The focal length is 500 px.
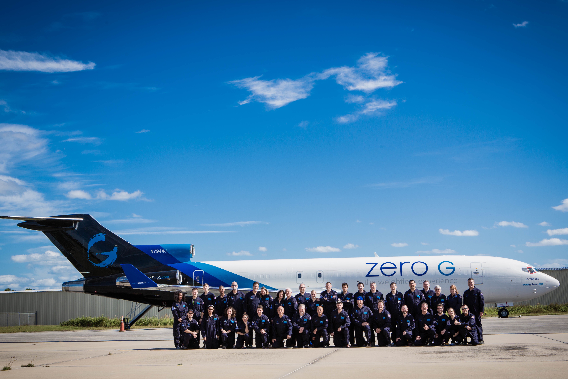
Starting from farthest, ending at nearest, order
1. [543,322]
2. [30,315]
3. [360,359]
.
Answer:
1. [30,315]
2. [543,322]
3. [360,359]

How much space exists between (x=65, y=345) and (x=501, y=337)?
14820 mm

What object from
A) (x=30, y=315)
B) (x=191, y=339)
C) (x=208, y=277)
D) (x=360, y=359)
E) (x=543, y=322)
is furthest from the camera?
(x=30, y=315)

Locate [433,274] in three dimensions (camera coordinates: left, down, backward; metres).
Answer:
(-7.55, 4.28, -25.20)

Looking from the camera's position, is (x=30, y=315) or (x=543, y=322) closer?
(x=543, y=322)

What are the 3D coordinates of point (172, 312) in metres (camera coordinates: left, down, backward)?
(3.58, 3.94, -16.11)

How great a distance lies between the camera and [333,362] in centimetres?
1089

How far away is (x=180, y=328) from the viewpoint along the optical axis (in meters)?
15.5

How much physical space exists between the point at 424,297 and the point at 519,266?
12.8m

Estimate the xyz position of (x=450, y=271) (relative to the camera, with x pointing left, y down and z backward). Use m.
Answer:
(-8.37, 4.16, -25.19)

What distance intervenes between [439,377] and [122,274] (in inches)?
853

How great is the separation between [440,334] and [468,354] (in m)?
2.84

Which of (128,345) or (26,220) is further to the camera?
(26,220)

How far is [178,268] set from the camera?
27.7m

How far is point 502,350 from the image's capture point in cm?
1189

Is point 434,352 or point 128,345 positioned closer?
point 434,352

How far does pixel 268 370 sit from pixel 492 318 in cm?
2456

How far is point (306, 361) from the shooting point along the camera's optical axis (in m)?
11.2

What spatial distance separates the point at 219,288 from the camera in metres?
19.6

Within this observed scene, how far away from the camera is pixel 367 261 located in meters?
26.4

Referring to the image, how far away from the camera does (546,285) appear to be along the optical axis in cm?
2601

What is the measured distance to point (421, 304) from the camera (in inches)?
568

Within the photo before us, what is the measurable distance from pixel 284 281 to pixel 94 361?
51.2 ft
